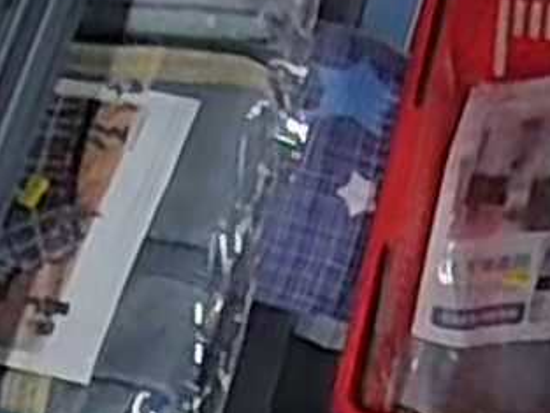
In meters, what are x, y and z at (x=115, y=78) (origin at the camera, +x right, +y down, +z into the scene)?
(-0.104, -0.083, 0.886)

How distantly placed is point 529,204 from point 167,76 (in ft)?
1.244

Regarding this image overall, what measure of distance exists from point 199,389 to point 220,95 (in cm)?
19.9

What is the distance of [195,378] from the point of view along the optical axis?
2.575ft

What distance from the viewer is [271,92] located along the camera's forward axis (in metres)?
0.890

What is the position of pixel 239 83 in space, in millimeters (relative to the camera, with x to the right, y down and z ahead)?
(-23, -79, 877)

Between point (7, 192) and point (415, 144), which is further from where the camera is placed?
point (415, 144)

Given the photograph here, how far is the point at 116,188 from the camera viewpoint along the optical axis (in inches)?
32.61

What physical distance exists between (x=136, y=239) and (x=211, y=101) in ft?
0.388

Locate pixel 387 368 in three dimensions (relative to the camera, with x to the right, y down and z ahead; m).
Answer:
(0.092, 0.131, 1.085)

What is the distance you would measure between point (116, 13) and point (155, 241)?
0.183m

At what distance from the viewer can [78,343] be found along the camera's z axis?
0.773 m

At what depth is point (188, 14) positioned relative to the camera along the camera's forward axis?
0.912 metres

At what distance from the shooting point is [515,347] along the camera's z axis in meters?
1.061

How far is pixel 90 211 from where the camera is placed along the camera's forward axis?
2.699 ft

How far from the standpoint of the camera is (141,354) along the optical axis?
776 mm

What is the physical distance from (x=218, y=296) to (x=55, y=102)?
0.164 metres

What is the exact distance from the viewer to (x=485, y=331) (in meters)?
1.078

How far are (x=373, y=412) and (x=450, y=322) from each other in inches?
6.21

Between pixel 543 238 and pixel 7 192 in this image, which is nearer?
pixel 7 192

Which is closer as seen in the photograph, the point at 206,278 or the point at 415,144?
the point at 206,278
